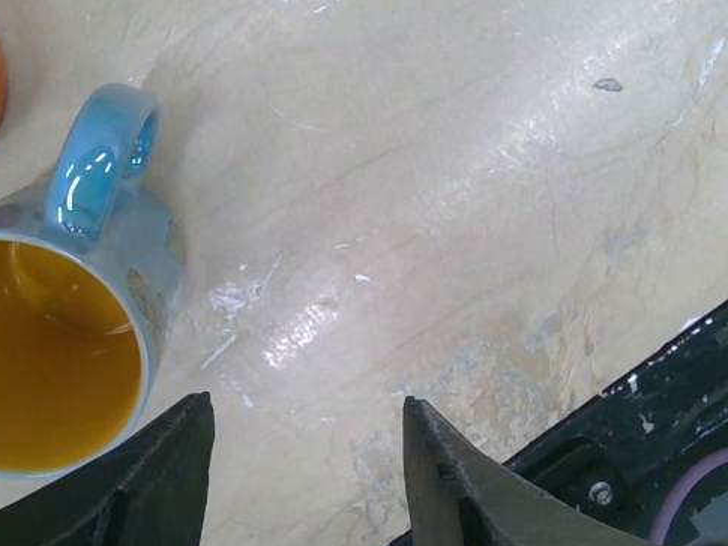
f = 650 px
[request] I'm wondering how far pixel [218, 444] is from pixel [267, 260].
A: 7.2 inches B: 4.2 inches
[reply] B
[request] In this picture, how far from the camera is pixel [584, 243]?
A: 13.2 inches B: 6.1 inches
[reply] A
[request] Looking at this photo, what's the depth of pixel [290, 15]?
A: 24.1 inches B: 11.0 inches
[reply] B
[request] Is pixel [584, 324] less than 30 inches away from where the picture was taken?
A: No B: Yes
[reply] B
